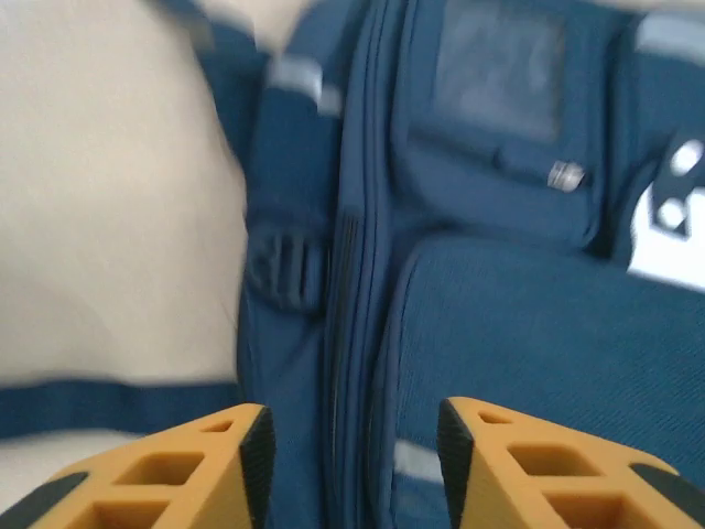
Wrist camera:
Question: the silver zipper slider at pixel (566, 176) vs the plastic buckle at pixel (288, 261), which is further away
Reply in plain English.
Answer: Seen from the camera, of the silver zipper slider at pixel (566, 176) and the plastic buckle at pixel (288, 261) the further one is the silver zipper slider.

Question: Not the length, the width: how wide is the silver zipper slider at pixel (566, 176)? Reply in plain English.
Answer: The span of the silver zipper slider at pixel (566, 176) from edge to edge is 0.018 m.

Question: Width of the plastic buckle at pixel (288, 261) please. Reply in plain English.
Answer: A gripper closing on the plastic buckle at pixel (288, 261) needs an opening of about 0.034 m.

